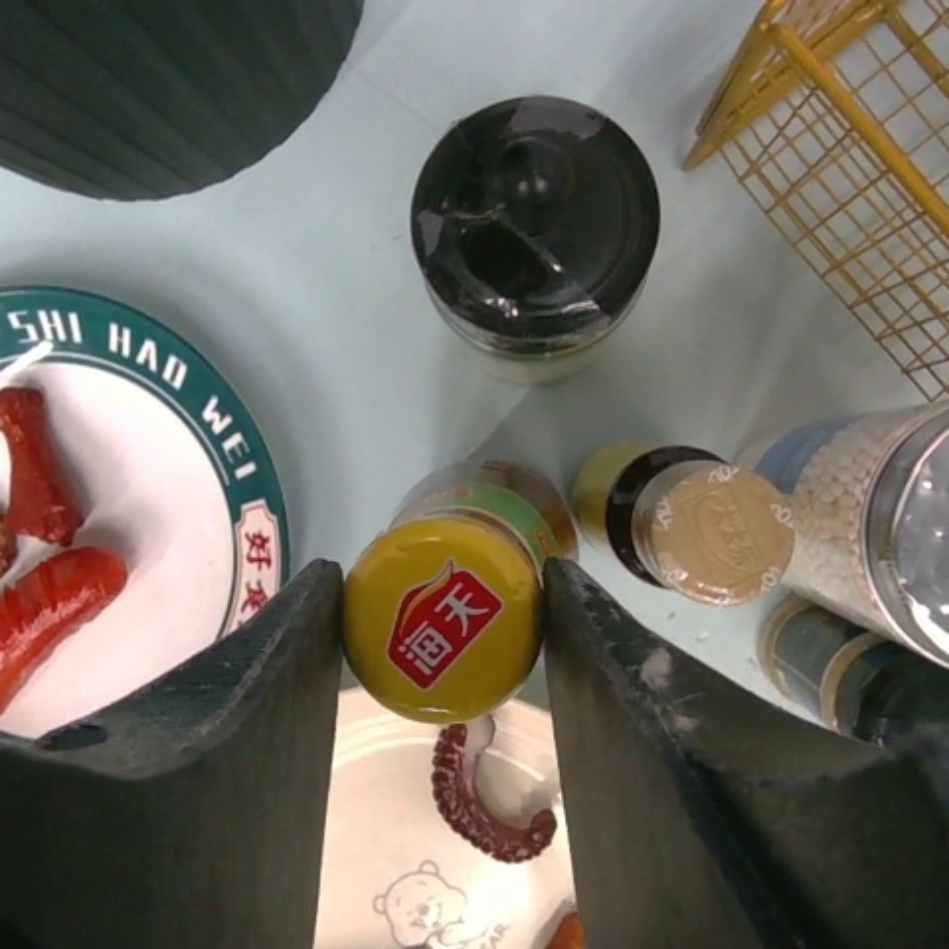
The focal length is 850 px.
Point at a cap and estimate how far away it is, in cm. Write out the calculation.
Location: (441, 582)
Edge pixels: (442, 518), (442, 722)
Span in the image = 722 - 518 = 204 px
Actual span ≈ 3.2 cm
Distance from the camera = focal length * actual span / span in the image = 850 * 3.2 / 204 = 13.3 cm
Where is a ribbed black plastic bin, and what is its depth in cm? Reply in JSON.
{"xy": [133, 97], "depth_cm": 24.1}
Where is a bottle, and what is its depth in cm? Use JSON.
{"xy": [687, 515], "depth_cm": 16.6}
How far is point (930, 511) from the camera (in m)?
0.164
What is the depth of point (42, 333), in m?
0.321
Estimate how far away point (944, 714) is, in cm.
20.8
